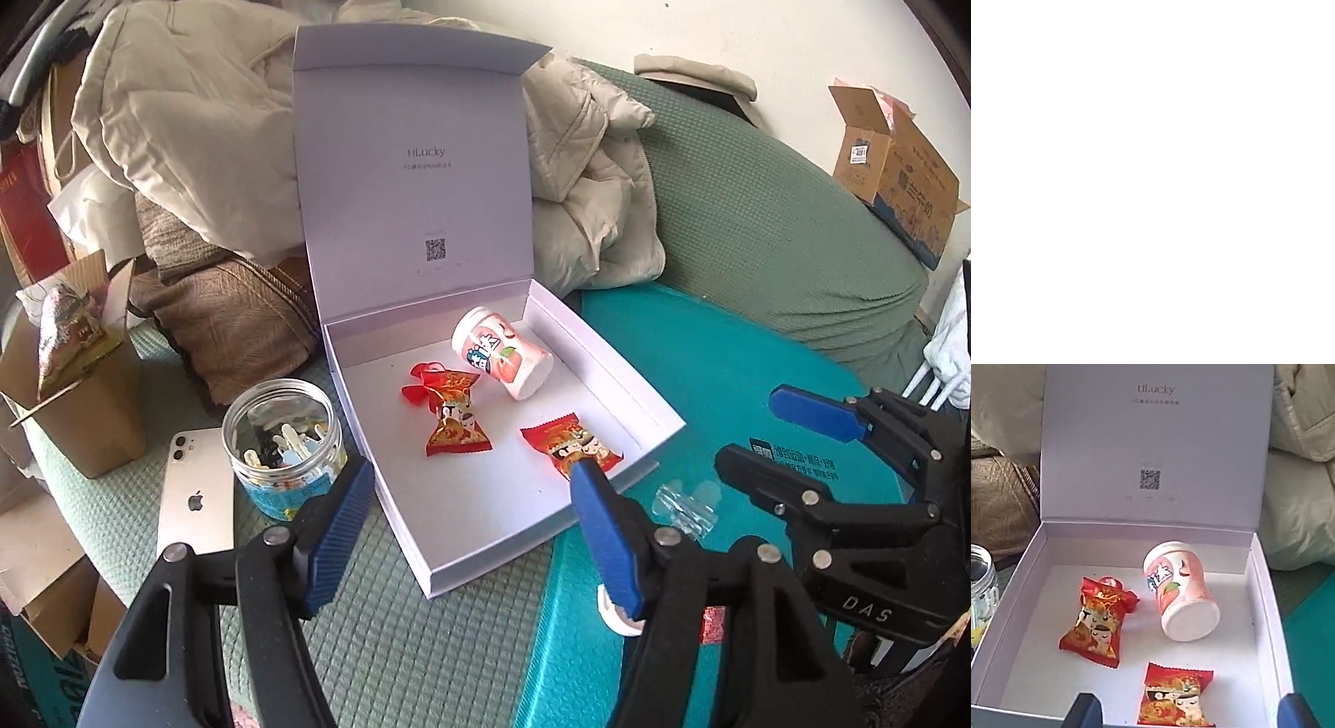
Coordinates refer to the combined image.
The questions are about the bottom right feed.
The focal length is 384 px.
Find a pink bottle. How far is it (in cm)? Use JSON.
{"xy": [1183, 600], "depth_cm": 30.9}
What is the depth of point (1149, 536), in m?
0.381
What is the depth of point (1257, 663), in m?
0.327
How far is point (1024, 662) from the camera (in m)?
0.306
